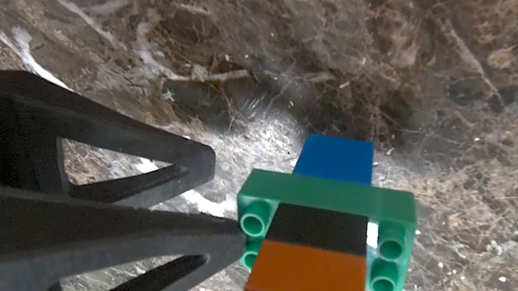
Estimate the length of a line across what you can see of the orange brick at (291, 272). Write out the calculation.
Actual size ≈ 3.2 cm
Opposite edges: (252, 268), (365, 281)
Apparent size = √((365 − 252)² + (281 − 268)²) = 114 px
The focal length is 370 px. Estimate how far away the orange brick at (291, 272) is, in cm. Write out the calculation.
Depth = focal length × actual size ÷ apparent size = 370 × 3.2 ÷ 114 = 10.4 cm
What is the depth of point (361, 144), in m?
0.167
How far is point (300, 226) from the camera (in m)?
0.119
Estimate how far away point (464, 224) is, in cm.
18.3
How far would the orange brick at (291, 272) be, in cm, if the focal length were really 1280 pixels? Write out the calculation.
Depth = focal length × actual size ÷ apparent size = 1280 × 3.2 ÷ 114 = 35.9 cm
